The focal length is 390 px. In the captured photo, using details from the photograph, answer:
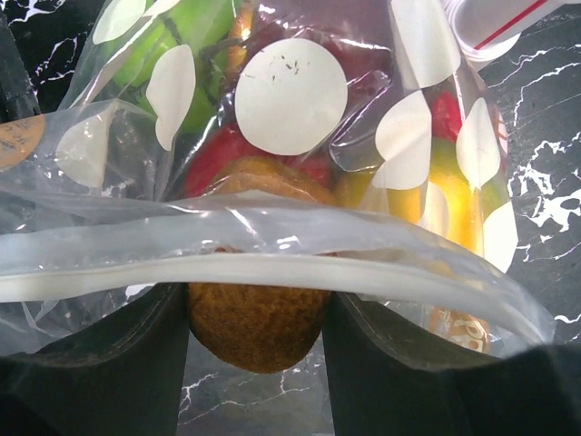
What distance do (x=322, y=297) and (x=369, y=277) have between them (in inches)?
0.72

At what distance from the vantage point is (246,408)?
25.6 centimetres

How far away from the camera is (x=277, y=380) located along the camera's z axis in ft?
0.829

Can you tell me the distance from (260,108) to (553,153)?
194 mm

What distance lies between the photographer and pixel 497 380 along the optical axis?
4.2 cm

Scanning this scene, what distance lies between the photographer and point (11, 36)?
24.0 cm

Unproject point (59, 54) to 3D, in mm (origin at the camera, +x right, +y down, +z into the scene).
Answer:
(-147, -104, 239)

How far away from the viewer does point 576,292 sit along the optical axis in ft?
0.771

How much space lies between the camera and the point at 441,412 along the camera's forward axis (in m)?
0.054

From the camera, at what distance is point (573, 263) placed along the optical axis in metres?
0.233

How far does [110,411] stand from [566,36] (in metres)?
0.271

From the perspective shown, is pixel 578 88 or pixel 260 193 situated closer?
pixel 260 193

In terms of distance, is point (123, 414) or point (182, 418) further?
point (182, 418)

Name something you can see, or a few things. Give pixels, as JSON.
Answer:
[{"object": "zip strip", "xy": [150, 272]}]

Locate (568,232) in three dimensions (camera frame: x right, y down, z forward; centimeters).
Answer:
(15.6, 0.8, 23.2)

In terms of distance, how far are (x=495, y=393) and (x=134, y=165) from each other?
102 mm

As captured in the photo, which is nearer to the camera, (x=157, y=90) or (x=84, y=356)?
(x=84, y=356)

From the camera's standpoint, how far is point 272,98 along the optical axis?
0.358 ft
